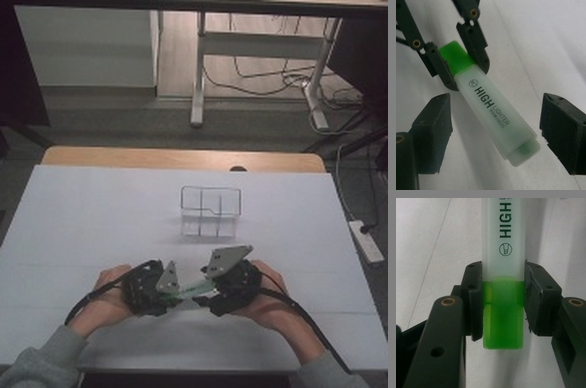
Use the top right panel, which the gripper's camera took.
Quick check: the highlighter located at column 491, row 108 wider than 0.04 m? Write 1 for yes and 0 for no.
0
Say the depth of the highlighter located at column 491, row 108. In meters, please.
0.123 m
